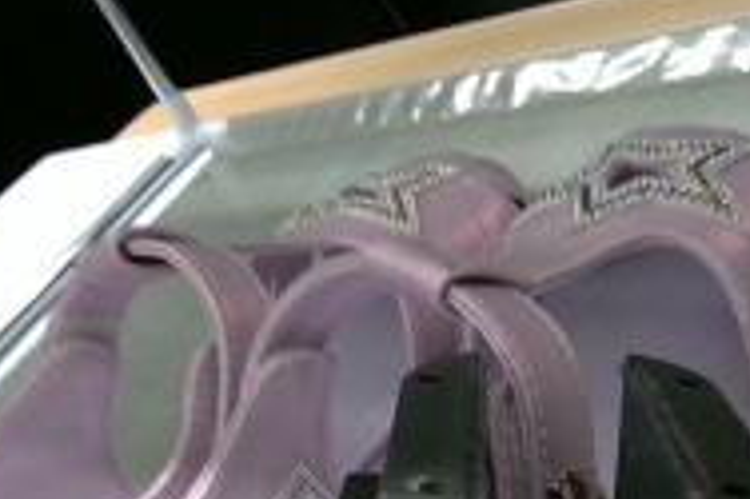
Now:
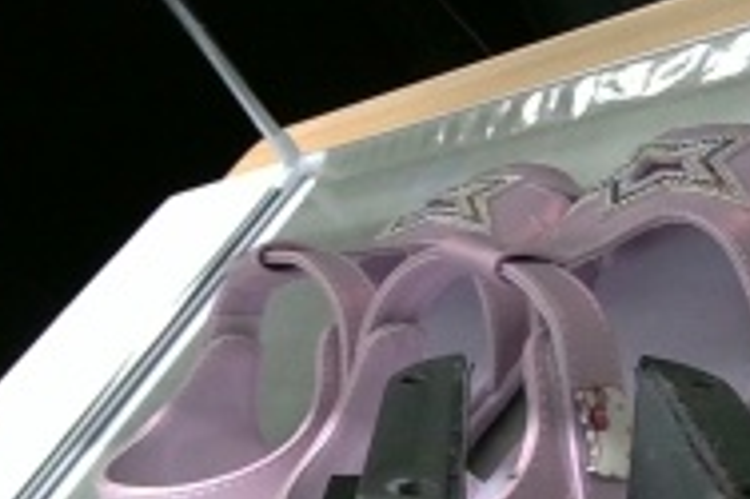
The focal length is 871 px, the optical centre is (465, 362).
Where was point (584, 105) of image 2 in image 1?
[525, 94]
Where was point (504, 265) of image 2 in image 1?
[452, 289]
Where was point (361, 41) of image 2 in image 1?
[273, 9]
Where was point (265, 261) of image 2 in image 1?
[127, 252]
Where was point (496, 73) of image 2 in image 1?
[425, 51]
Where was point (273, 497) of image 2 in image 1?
out of view
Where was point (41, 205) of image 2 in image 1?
out of view
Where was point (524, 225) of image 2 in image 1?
[458, 230]
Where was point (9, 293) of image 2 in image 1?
out of view
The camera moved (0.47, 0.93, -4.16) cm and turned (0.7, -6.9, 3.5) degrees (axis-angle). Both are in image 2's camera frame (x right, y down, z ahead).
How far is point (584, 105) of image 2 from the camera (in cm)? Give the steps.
In image 1: (525, 94)
Lens distortion: small
Without the rotation = (525, 94) rotated by (-0.7, 6.9, -3.5) degrees = (615, 95)
Parallax in x = 615 - 584 = 31 px
Pixels from centre = 615 - 465 = 150 px
Depth = (focal length * move right - pixels from centre * move ahead) / parallax = (871 * 0.47 - 150 * (-4.16)) / 31 = (409.37 - (-624)) / 31 = 1033.37 / 31 = 33.3 cm
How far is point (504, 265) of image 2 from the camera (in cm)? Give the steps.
In image 1: (452, 289)
Lens distortion: small
Without the rotation = (452, 289) rotated by (-0.7, 6.9, -3.5) degrees = (553, 297)
Parallax in x = 553 - 504 = 49 px
Pixels from centre = 553 - 465 = 88 px
Depth = (focal length * move right - pixels from centre * move ahead) / parallax = (871 * 0.47 - 88 * (-4.16)) / 49 = (409.37 - (-366.08)) / 49 = 775.45 / 49 = 15.8 cm
